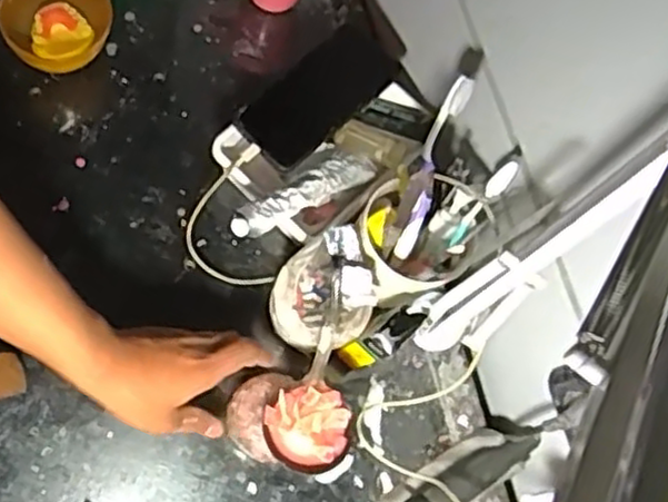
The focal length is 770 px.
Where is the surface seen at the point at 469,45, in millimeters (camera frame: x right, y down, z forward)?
(109, -175, 690)

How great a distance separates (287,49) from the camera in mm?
846

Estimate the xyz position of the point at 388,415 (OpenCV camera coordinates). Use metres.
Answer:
(0.045, 0.152, 0.737)

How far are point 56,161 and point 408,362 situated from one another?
0.392 meters

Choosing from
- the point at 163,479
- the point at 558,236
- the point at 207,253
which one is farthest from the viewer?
the point at 207,253

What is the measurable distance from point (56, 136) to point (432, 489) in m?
0.479

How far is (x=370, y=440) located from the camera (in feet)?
2.362

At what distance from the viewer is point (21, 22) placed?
2.345 ft

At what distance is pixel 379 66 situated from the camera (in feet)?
2.560

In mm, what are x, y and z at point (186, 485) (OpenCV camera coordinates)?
(-131, 207, 664)

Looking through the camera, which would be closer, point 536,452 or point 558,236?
point 558,236

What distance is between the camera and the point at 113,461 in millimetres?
655

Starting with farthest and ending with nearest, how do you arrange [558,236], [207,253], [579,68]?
[207,253] → [579,68] → [558,236]

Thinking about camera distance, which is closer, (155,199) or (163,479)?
(163,479)

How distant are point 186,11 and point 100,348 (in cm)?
41.8

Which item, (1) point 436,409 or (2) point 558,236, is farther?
(1) point 436,409

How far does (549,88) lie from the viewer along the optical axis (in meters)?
0.625

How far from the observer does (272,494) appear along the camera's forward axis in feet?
2.243

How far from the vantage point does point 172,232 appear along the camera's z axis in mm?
729

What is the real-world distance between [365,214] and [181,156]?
0.666ft

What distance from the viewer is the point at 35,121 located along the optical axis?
28.85 inches

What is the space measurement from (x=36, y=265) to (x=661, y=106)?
1.353ft

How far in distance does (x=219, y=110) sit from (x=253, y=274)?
0.177 m
